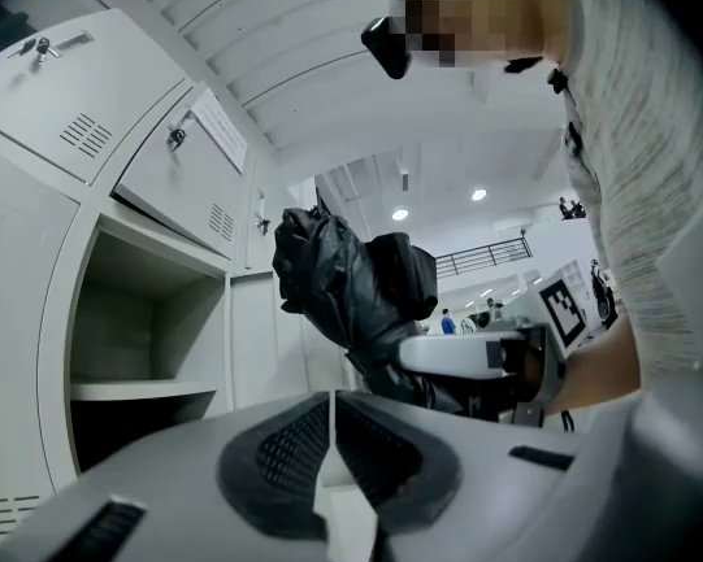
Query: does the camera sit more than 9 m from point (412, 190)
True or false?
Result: False
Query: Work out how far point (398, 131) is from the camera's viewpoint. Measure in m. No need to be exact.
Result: 1.23 m
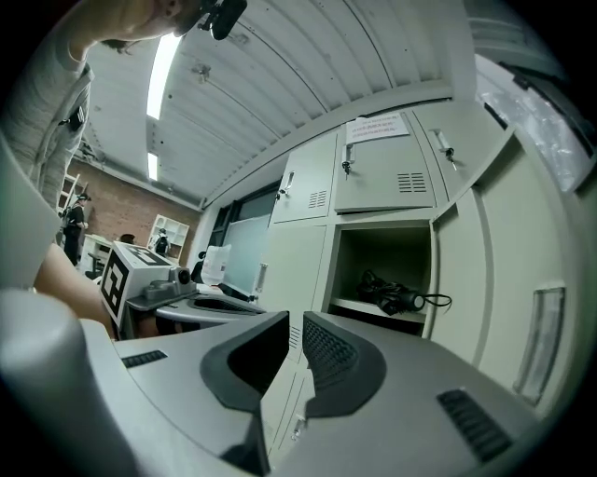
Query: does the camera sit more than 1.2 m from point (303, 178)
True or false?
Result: False
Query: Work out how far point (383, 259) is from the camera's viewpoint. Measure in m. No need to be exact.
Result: 0.59 m
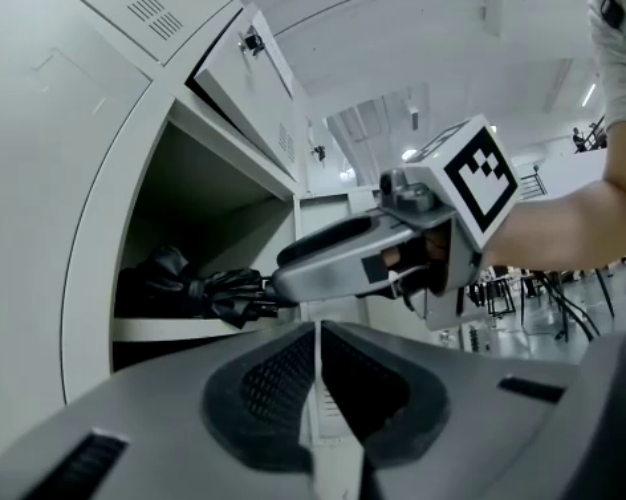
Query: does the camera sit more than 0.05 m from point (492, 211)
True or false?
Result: True
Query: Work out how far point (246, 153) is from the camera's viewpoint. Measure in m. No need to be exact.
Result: 0.24 m
